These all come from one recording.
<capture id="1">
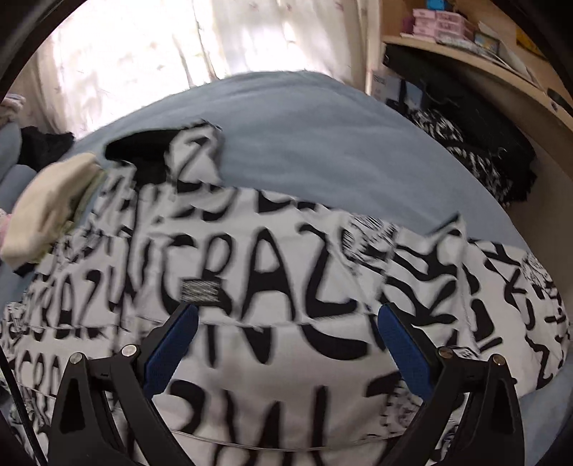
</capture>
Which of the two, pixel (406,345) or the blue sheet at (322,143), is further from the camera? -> the blue sheet at (322,143)
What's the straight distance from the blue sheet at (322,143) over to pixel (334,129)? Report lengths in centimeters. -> 7.0 cm
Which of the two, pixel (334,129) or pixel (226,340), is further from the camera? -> pixel (334,129)
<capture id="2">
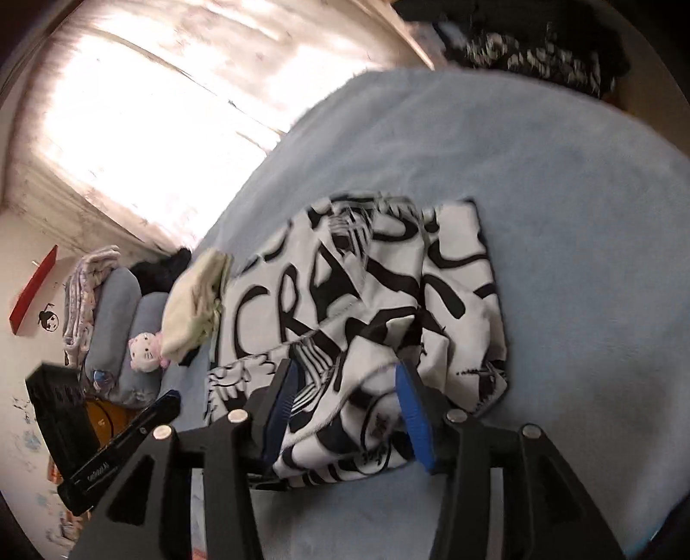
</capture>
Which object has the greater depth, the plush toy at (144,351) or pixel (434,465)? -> the plush toy at (144,351)
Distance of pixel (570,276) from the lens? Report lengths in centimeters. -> 12.3 cm
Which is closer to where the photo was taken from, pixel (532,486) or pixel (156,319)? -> pixel (532,486)
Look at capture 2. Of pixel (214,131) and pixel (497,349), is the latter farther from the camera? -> no
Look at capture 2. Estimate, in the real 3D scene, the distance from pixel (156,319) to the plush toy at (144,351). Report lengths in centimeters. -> 28.2 cm
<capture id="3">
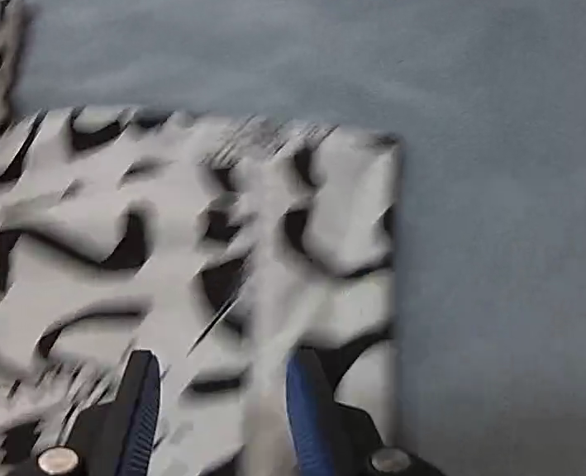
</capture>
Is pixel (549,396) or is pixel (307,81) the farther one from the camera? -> pixel (307,81)
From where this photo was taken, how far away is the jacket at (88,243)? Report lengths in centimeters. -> 25.5 cm
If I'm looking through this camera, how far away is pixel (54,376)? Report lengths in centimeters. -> 21.9 cm
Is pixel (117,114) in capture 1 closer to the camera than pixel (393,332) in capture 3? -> no
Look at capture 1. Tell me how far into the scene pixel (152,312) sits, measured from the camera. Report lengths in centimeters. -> 18.8 cm
